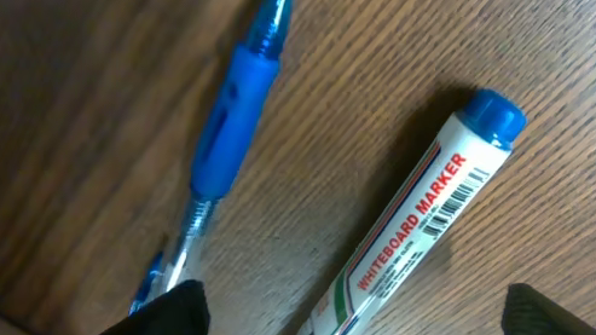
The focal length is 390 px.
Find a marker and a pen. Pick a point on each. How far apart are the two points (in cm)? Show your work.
Marker: pixel (409, 236), depth ≈ 9.5 cm
Pen: pixel (229, 134), depth ≈ 9.6 cm
Gap in the image plane ≈ 5.0 cm
Depth gap = 9.6 - 9.5 = 0.1 cm
Total distance = √(gap in the image plane² + depth gap²) = √(5.0² + 0.1²) = 5.0 cm
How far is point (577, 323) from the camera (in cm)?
7.1
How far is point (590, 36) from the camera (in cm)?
8.7
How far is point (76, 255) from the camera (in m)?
0.13
